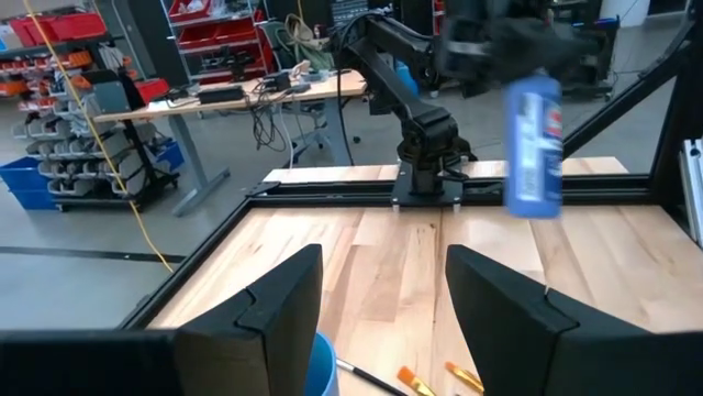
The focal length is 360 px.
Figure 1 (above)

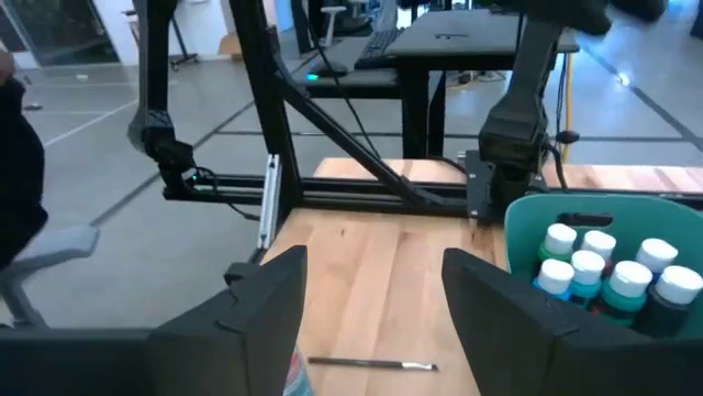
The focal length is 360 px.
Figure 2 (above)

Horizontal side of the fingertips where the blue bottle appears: right
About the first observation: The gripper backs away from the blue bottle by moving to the left.
